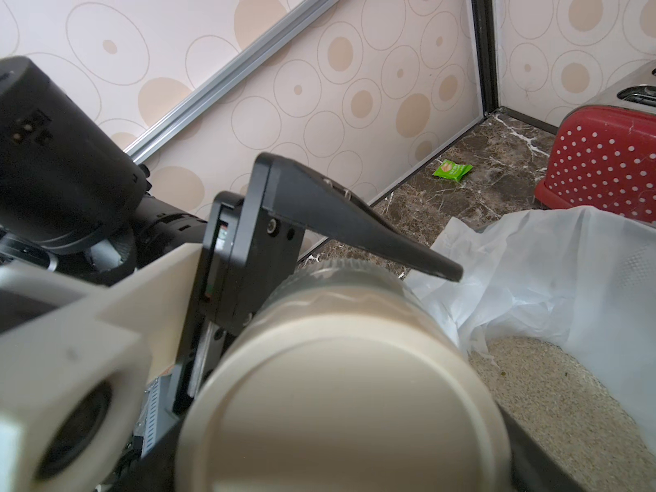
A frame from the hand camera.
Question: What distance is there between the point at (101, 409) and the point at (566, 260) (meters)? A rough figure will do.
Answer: ~0.31 m.

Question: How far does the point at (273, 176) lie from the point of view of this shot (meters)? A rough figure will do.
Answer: ~0.11 m.

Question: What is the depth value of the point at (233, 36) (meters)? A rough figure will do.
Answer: ~0.51 m.

